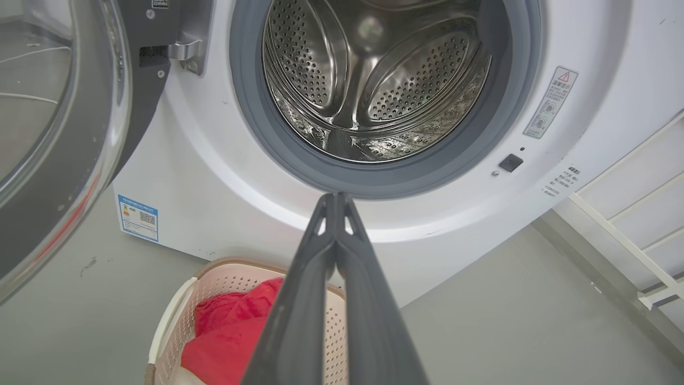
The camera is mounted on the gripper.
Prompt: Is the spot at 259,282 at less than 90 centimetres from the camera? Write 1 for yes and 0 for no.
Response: 1

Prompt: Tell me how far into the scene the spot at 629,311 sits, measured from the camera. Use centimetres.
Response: 123.1 centimetres or so.

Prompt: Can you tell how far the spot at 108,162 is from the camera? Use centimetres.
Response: Somewhere near 16.2 centimetres.

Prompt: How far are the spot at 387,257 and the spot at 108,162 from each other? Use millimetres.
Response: About 410 millimetres apart.

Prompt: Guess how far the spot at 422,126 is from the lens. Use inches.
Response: That's 27.3 inches.

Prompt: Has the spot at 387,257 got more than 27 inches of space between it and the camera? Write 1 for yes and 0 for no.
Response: 0

